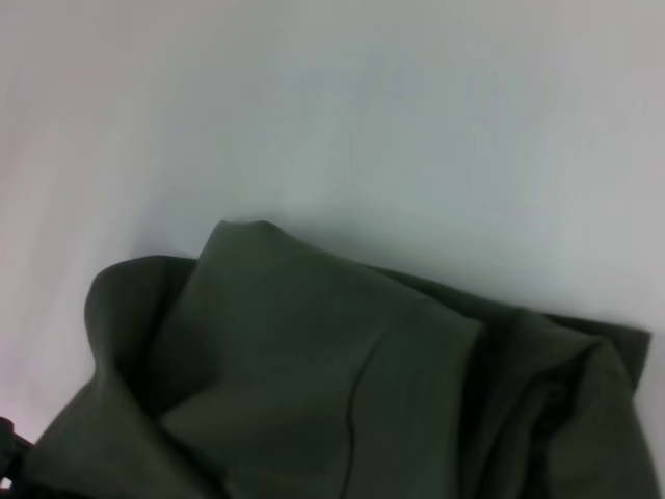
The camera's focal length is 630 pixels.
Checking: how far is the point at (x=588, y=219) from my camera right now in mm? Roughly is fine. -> 285 mm
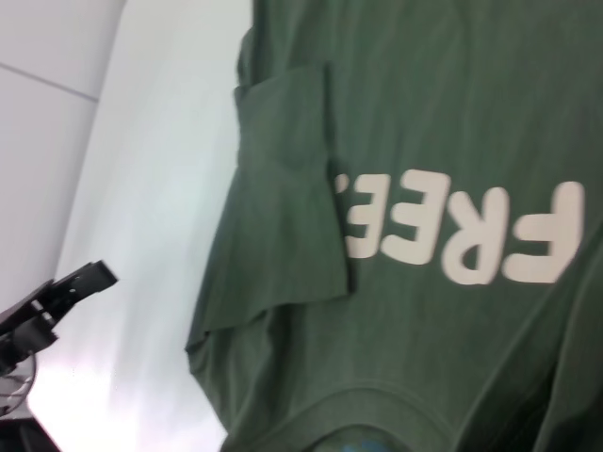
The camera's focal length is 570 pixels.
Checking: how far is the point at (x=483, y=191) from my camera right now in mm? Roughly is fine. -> 294 mm
